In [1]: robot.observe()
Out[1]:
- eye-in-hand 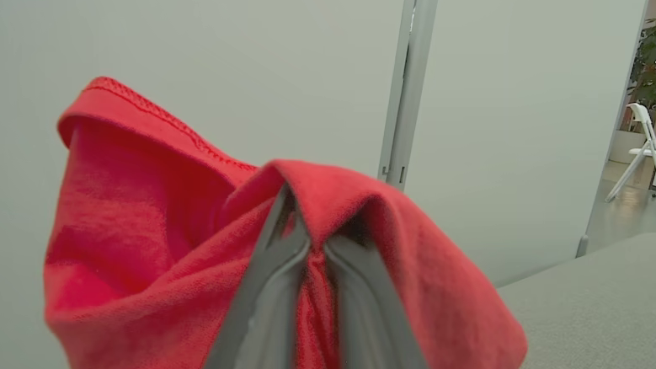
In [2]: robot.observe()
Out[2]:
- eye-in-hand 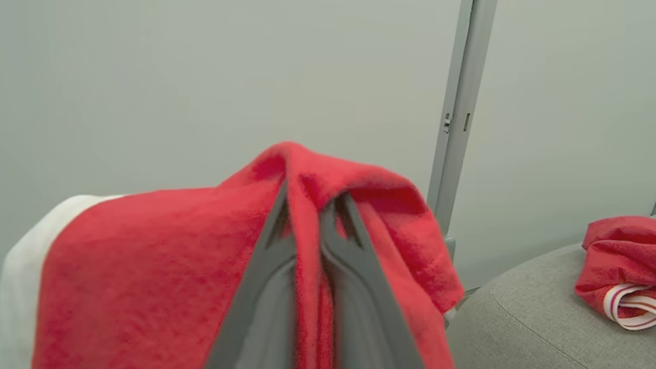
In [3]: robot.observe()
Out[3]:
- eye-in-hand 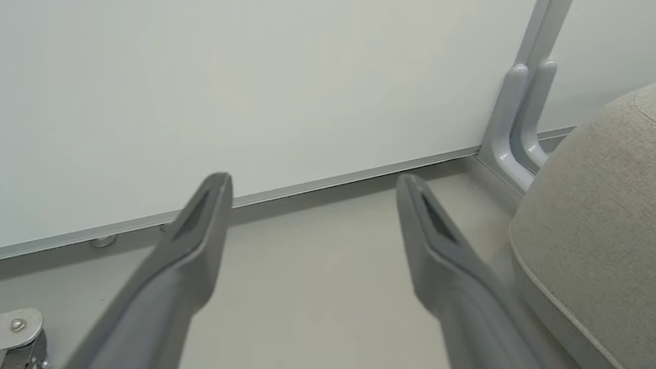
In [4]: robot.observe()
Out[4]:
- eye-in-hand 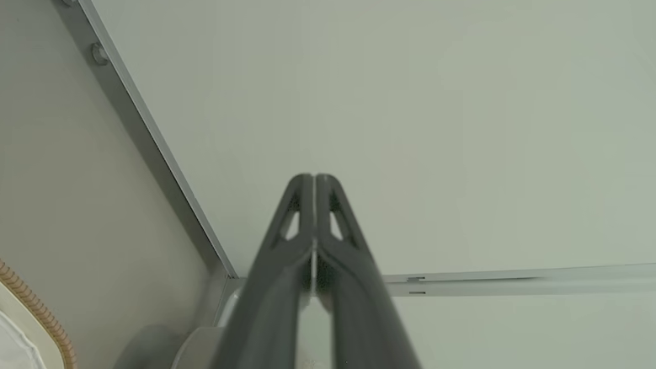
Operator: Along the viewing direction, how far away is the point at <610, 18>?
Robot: 50.0 cm
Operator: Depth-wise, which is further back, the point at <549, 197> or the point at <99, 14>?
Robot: The point at <549, 197>
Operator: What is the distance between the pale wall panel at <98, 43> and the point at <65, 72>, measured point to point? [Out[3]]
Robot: 4.7 cm
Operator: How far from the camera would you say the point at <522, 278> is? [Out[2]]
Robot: 56.5 cm
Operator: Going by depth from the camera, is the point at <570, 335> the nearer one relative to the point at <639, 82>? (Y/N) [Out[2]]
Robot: Y
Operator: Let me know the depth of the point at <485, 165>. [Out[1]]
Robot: 99.8 cm
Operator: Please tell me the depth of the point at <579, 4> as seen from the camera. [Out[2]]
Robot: 80.3 cm
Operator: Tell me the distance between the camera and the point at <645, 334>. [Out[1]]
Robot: 58.4 cm
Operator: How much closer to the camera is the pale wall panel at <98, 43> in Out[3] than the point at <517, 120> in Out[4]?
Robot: 21.5 cm
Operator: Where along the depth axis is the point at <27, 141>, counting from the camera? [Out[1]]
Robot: 44.3 cm
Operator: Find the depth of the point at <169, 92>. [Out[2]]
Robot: 48.4 cm
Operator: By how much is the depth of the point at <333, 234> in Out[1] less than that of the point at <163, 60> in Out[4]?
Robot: 51.2 cm
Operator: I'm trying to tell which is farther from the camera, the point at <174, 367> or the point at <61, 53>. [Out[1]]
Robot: The point at <61, 53>
